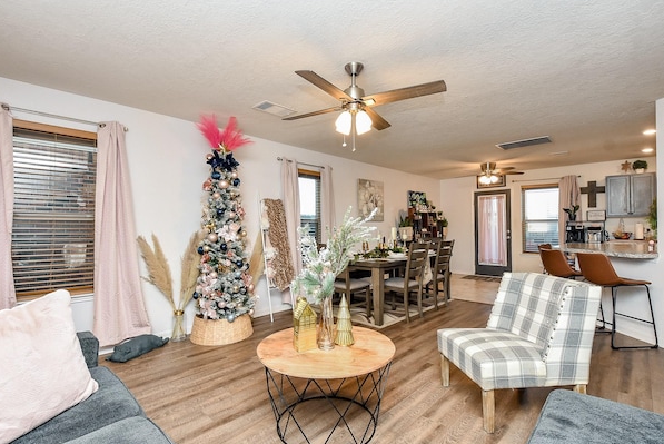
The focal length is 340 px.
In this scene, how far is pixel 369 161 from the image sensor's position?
21.3ft

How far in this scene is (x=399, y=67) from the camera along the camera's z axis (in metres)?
2.71

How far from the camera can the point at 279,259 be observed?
4.76m

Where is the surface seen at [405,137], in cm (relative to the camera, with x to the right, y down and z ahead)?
(102, -118, 477)

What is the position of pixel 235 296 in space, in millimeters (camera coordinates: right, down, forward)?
(-1055, 811, 3620)

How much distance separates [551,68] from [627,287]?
2698 mm

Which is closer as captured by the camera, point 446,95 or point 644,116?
point 446,95

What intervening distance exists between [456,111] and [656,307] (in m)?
2.86

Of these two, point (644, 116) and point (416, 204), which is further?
point (416, 204)

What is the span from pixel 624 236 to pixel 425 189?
384cm

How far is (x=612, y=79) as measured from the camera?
9.87 feet

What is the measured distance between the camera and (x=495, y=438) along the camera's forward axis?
1929 mm

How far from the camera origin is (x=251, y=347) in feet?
11.2

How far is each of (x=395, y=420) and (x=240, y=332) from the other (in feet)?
6.81

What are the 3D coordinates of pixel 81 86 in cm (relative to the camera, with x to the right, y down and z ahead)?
(-224, -121, 299)

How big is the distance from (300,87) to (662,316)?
421 cm

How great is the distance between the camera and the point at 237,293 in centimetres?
363

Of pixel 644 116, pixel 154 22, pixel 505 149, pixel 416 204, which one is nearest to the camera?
pixel 154 22

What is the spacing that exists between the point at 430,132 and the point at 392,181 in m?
2.76

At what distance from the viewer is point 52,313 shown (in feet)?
4.90

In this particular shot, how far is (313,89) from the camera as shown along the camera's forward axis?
311 cm

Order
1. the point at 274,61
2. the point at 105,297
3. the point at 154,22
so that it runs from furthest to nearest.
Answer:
the point at 105,297 > the point at 274,61 > the point at 154,22

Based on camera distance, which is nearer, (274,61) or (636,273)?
(274,61)
